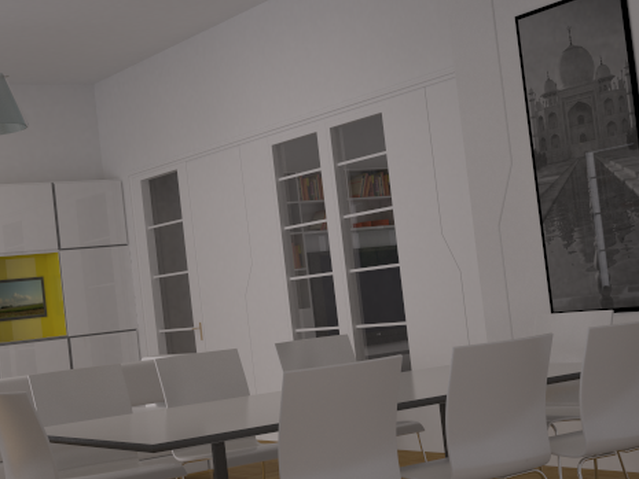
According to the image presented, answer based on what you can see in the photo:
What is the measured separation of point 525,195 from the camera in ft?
24.3

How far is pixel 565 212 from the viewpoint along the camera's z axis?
282 inches

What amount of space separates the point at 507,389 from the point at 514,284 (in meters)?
3.23

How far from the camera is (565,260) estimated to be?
283 inches

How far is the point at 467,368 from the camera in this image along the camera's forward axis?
13.9 ft

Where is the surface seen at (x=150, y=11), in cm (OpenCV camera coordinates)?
(-132, -179, 949)

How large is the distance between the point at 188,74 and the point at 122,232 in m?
1.90

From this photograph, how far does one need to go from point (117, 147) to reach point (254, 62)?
250 cm

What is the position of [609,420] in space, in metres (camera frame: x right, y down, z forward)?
(1.07, 0.68, 4.70)

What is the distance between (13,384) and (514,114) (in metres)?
3.37

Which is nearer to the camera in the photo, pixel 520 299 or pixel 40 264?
pixel 520 299

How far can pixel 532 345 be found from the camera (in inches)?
172

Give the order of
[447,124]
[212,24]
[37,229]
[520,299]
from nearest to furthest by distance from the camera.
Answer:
[520,299]
[447,124]
[212,24]
[37,229]

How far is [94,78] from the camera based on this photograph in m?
11.8

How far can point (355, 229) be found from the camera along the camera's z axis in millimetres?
9043

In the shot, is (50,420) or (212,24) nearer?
(50,420)

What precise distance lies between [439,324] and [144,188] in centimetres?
414

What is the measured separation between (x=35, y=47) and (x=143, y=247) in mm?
2293

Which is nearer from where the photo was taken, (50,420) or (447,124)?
(50,420)

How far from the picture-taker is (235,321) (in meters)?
10.3

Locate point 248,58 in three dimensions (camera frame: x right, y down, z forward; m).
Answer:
(-0.58, -1.47, 9.92)

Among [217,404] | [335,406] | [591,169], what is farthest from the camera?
[591,169]

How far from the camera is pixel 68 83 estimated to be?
11.9 m
